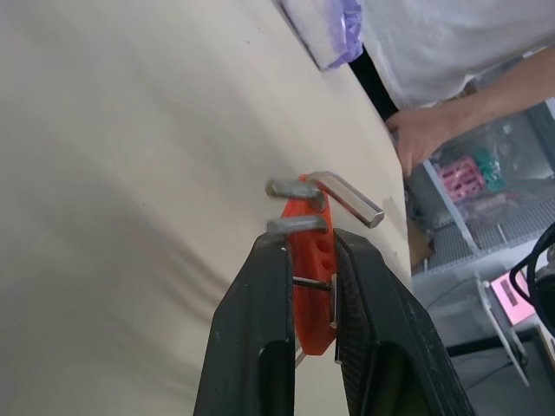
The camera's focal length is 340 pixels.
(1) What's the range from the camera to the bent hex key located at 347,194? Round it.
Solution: About 0.11 meters.
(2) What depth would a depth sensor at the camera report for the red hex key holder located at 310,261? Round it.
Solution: About 0.09 meters.
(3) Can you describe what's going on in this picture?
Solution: Two dark gripper fingers are holding a red holder with metal hex keys above a pale tabletop. A white and purple package lies near the table's edge, and a person in a white top stands beside the table with a hand near it. Behind them are grey bins or shelves with some pink and green items.
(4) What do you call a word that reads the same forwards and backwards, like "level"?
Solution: A palindrome
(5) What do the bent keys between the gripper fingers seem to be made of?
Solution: Metal, probably steel
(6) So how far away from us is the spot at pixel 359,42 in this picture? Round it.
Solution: About 0.45 meters.
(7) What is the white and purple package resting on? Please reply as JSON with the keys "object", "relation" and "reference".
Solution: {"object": "white and purple package", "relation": "on", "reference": "pale tabletop"}
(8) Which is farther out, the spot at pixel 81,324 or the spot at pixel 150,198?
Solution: The spot at pixel 150,198.
